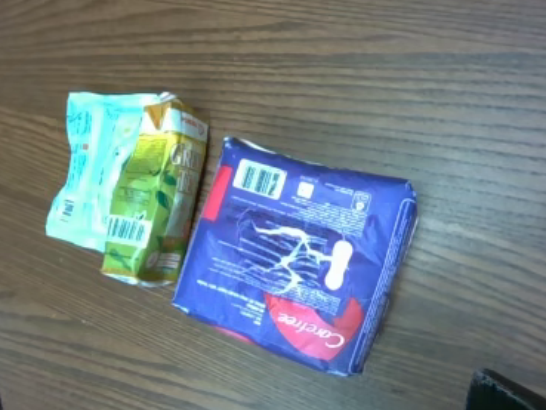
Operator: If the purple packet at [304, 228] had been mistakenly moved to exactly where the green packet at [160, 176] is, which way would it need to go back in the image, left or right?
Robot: right
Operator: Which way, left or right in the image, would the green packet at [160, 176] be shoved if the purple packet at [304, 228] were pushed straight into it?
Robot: left
